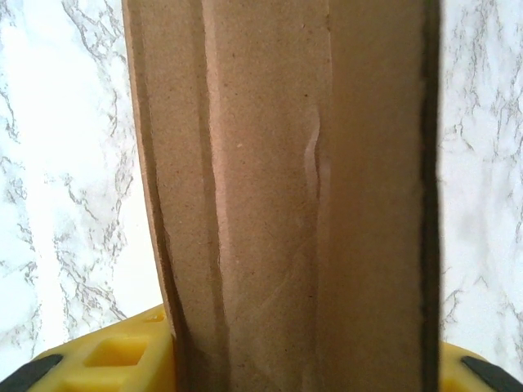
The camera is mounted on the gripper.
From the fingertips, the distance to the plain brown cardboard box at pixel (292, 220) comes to 43 millimeters.
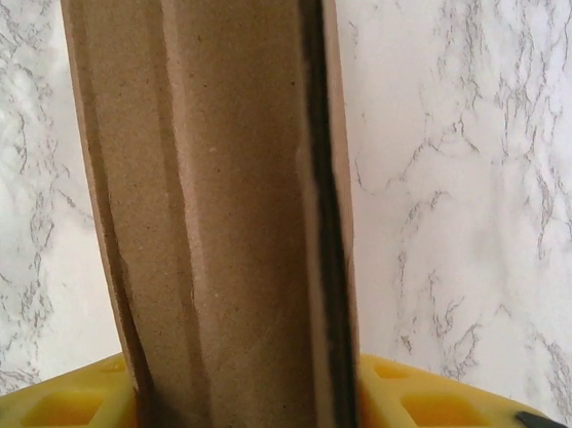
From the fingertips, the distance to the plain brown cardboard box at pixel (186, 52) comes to 69 millimeters.
